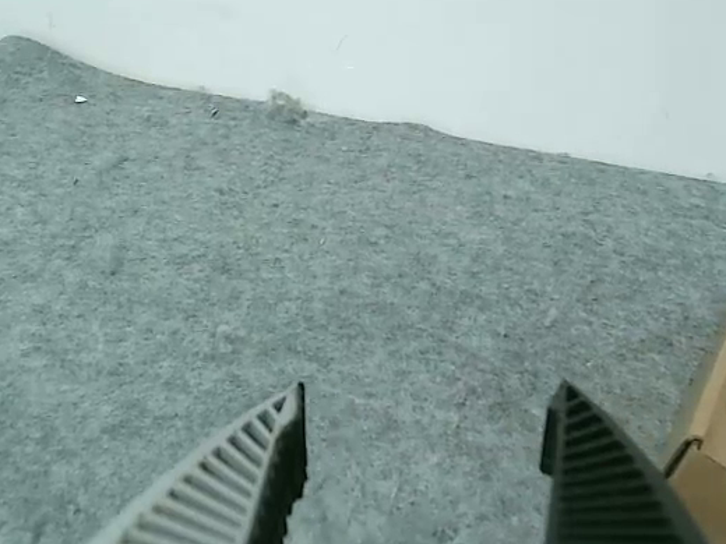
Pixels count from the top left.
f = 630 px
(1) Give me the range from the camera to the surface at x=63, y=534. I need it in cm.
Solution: 22.6
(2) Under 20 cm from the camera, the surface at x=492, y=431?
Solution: no
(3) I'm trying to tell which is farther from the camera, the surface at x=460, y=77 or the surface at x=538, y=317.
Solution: surface at x=460, y=77
